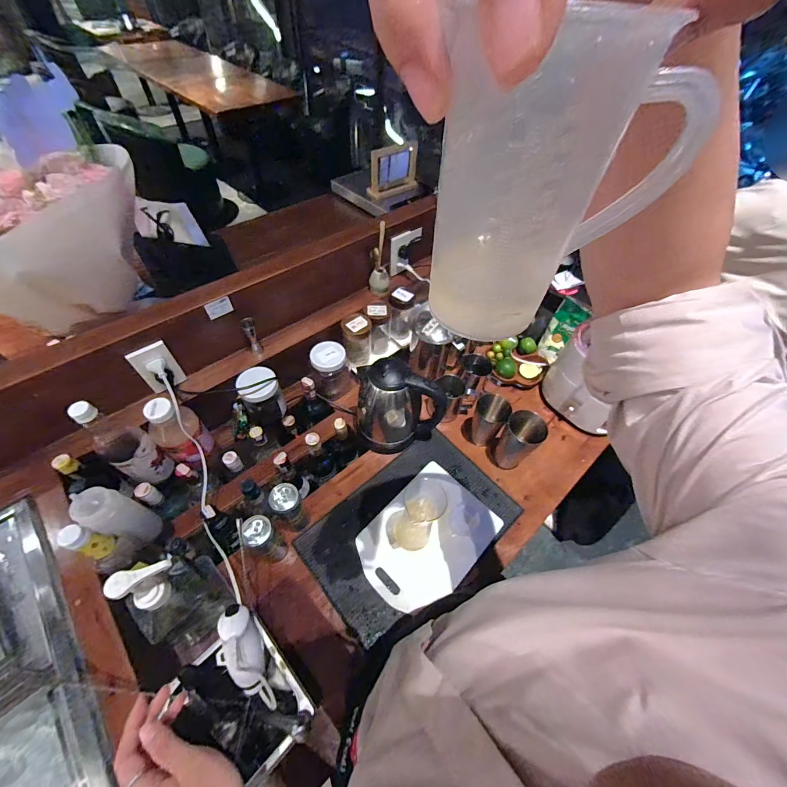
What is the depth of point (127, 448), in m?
0.610
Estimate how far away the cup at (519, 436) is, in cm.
79.2
